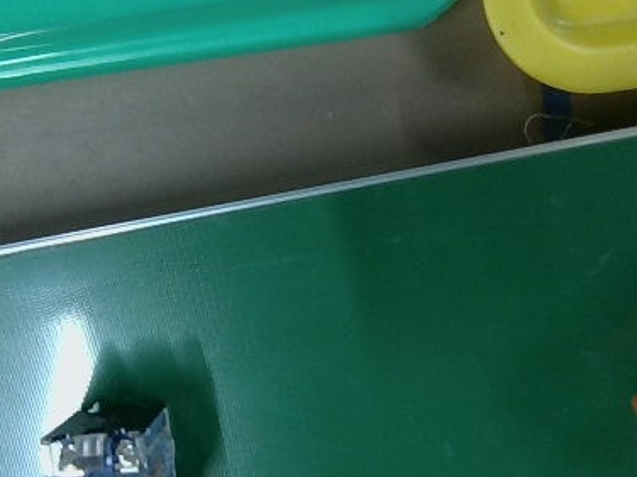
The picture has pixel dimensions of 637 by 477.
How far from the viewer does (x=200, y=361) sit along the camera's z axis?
0.24 m

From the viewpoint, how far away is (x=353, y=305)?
235 mm

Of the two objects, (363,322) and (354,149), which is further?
(354,149)

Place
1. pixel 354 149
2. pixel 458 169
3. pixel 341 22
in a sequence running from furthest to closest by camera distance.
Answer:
pixel 354 149 → pixel 341 22 → pixel 458 169

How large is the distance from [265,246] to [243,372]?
4.0cm

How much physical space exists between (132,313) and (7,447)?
0.06 m

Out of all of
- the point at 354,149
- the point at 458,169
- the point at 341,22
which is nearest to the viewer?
the point at 458,169

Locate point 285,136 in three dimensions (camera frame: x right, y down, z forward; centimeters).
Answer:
(-1.2, -3.8, 29.7)

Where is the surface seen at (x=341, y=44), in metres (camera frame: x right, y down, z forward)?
(0.008, -0.070, 0.292)

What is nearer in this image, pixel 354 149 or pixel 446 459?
pixel 446 459

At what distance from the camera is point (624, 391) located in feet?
0.78

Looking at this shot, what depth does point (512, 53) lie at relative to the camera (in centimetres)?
26.1

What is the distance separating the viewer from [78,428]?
21.9 cm

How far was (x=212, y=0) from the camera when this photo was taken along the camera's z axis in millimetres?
289

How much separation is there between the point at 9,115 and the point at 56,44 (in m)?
0.04

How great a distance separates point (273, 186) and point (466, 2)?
0.311ft

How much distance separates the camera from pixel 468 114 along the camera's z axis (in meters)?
0.29

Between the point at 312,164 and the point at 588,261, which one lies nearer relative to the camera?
the point at 588,261

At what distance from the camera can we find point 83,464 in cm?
21.3

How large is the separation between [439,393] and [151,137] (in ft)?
0.47

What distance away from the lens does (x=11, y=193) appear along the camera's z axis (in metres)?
0.30

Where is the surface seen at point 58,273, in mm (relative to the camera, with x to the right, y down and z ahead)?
(-79, 10, 236)

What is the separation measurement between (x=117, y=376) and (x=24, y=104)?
0.12 meters
